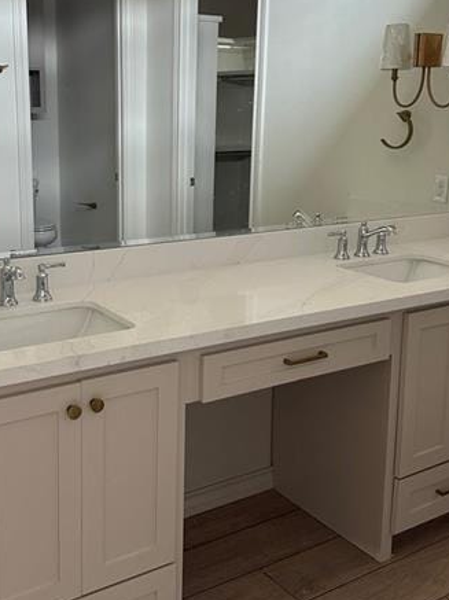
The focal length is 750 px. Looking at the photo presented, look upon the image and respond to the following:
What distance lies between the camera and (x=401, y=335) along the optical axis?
2.23m

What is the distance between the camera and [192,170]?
233cm

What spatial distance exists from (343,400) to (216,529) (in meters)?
0.62

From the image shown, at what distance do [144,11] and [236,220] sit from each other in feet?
2.35

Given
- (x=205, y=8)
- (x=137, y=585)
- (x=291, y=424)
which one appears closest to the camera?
(x=137, y=585)

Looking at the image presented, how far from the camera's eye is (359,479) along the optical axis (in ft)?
7.95

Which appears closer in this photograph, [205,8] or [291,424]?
[205,8]

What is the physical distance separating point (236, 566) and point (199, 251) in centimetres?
98

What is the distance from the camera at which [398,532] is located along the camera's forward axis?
2.43 metres

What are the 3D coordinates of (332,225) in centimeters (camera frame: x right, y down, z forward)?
(39, -27, 272)

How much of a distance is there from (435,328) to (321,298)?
44 centimetres

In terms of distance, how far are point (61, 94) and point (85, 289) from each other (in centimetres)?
54

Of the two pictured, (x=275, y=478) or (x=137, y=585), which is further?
(x=275, y=478)

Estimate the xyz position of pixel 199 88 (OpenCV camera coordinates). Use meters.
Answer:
(-0.08, -0.65, 2.28)

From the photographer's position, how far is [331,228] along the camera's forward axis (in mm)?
2704

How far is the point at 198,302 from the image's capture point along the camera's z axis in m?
1.99

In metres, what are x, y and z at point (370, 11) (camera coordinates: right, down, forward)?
(0.52, -1.04, 2.68)

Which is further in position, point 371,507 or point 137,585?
point 371,507

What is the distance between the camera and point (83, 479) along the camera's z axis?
168 centimetres

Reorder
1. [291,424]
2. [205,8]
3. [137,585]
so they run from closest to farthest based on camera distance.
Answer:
[137,585], [205,8], [291,424]

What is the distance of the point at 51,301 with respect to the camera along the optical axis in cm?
199

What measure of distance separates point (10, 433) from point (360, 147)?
1.75 m

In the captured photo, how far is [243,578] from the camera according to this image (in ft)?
7.61
